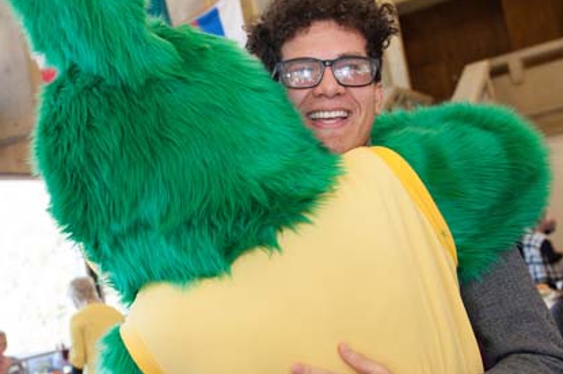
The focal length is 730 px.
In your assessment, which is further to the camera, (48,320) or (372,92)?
(48,320)

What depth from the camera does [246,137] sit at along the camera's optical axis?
2.58 ft

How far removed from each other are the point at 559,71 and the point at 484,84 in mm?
1160

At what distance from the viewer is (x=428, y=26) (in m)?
14.5

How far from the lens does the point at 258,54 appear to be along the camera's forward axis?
4.05 feet

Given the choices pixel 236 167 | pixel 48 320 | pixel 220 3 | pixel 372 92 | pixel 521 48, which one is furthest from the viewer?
pixel 521 48

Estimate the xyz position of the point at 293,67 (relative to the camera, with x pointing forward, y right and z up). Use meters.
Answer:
(1.09, 0.02, 0.18)

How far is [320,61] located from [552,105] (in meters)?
11.6

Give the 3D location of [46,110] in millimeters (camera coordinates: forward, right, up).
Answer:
(826, -270, 88)

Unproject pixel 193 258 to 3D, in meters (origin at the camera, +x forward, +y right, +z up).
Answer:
(0.78, -0.10, -0.08)

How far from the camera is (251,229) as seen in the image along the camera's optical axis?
77cm

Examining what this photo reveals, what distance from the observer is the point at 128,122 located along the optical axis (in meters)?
0.78

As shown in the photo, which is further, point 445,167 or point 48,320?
point 48,320

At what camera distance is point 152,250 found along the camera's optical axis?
80 cm

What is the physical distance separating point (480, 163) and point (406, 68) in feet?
43.8

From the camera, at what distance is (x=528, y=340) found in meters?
0.91

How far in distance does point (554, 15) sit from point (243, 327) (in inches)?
534

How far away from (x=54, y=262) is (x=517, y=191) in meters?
8.56

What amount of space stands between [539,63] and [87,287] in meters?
9.54

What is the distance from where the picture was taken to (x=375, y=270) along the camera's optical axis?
0.80 m

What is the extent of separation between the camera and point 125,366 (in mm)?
841

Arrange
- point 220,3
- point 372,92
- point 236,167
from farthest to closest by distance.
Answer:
point 220,3
point 372,92
point 236,167

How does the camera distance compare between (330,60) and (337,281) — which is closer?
(337,281)
